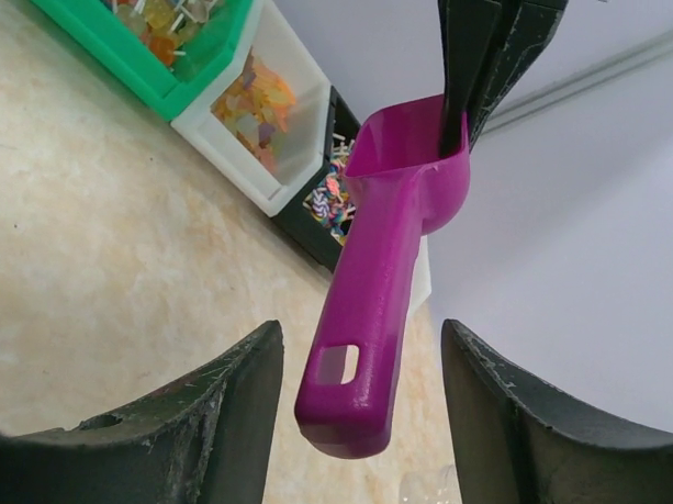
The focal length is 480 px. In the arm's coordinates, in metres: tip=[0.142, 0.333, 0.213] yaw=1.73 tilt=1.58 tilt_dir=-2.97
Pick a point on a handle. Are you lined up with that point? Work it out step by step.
Handle: at (370, 318)
Spot straight below the gripper: (362, 332)
Error right in the picture ≈ -0.017 m
Error up in the picture ≈ -0.009 m, ignoring height (the point only appears above the landing spot because of the viewpoint)
Picture right, in the arm's axes = (cos(yaw), sin(yaw)) = (cos(1.73), sin(1.73)) = (-0.159, 0.987)
Picture up, in the arm's axes = (-sin(yaw), cos(yaw)) = (-0.987, -0.159)
Move = error right × picture right + error up × picture up = -0.017 × (-0.159, 0.987) + (-0.009) × (-0.987, -0.159) = (0.012, -0.015) m
Target = tip + move = (0.142, 0.333) + (0.012, -0.015) = (0.154, 0.318) m
Distance to move = √(0.012² + (-0.015)²) = 0.019 m
Lined up (within 0.02 m)? 0.019 < 0.02, so yes
